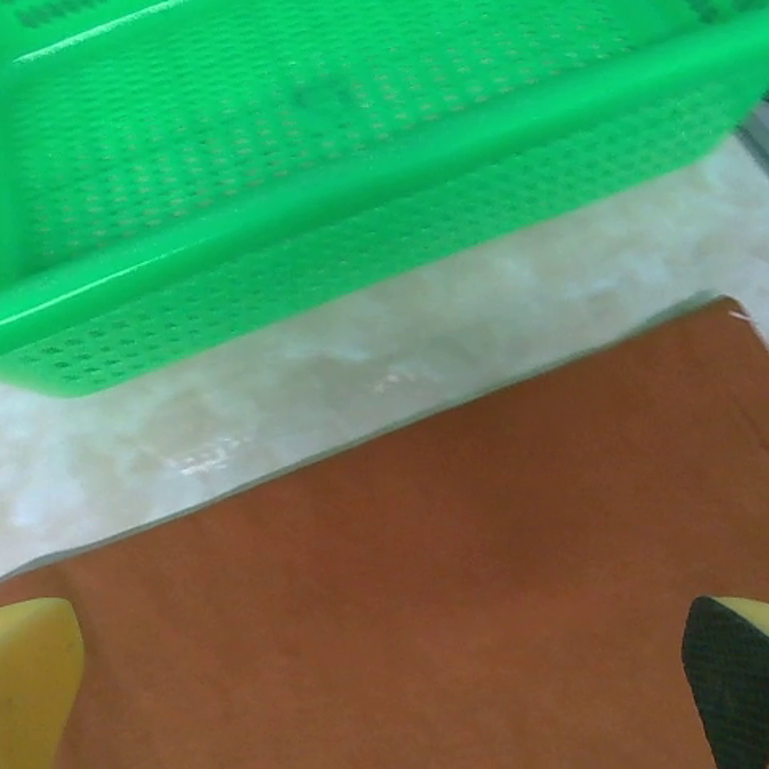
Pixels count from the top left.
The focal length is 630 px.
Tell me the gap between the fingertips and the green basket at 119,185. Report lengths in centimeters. Something like 25.5 centimeters.
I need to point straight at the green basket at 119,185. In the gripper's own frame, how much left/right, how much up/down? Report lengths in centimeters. It's 11.8 centimeters left and 3.4 centimeters up.
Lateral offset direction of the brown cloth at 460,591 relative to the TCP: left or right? The answer is right.
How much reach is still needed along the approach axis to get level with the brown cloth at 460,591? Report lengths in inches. Around 3.4 inches forward.
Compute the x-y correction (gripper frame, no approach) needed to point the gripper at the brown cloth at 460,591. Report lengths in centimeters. The gripper should go 2.4 centimeters right and 7.3 centimeters down.
